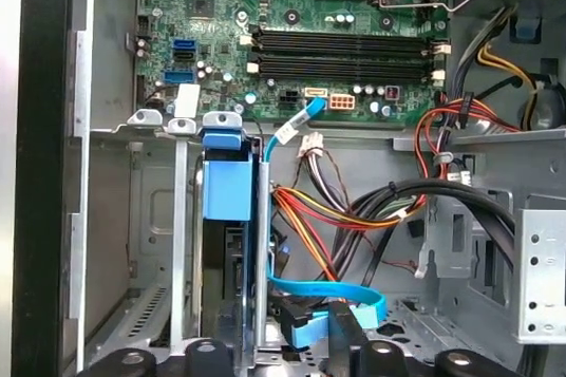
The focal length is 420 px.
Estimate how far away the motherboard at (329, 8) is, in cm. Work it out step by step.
Physical span ≈ 24.6 cm
Edges: (139, 0), (447, 13)
Span in the image = √((447 - 139)² + (13 - 0)²) = 308 px
Depth = focal length × physical span / span in the image = 420 × 24.6 / 308 = 33.5 cm
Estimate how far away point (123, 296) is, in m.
0.305
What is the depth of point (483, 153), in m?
0.283
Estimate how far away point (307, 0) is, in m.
0.332
